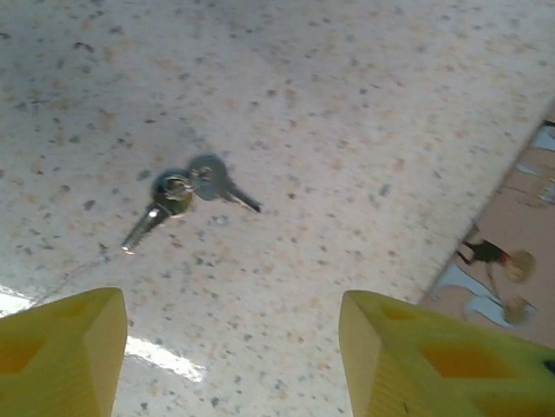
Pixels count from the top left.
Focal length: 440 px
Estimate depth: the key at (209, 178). 14.7 centimeters
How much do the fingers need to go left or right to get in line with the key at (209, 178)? 0.8 centimeters left
